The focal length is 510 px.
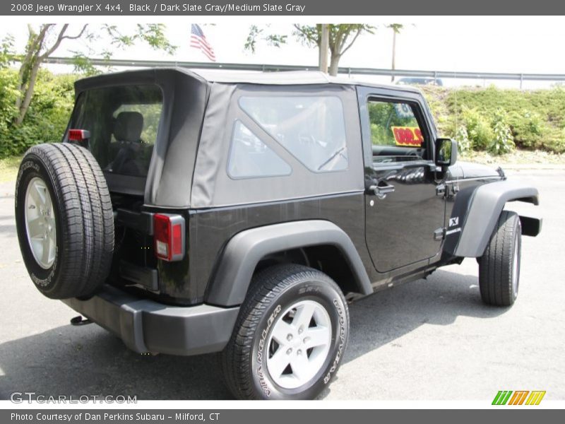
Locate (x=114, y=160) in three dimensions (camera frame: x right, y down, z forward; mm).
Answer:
(-1032, -315, 3162)

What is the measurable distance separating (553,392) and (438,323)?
1209 mm

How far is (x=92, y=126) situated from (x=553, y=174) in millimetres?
14408

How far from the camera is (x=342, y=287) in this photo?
3.41 meters

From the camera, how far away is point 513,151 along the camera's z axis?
17.5 meters

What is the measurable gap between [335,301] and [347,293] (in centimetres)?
47

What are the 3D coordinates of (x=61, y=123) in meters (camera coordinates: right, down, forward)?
(-6.75, -2.71, 15.71)

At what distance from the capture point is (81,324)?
341cm

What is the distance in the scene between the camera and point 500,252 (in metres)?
4.42

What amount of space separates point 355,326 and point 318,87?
2042 mm

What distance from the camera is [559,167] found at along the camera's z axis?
637 inches

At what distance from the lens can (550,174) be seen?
14.8 m

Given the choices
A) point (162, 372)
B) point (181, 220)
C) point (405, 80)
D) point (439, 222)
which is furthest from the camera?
point (405, 80)

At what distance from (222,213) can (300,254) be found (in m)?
0.78

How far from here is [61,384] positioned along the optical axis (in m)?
3.24

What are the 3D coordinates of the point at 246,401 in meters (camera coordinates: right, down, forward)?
(-0.20, 1.02, 2.78)

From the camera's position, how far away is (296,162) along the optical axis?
3018mm

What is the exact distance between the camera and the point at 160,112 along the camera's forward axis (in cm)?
280

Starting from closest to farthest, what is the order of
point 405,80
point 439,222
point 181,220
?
point 181,220 → point 439,222 → point 405,80

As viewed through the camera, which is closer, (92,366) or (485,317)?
(92,366)

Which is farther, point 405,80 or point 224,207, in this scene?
point 405,80

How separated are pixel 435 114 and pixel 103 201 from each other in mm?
17504
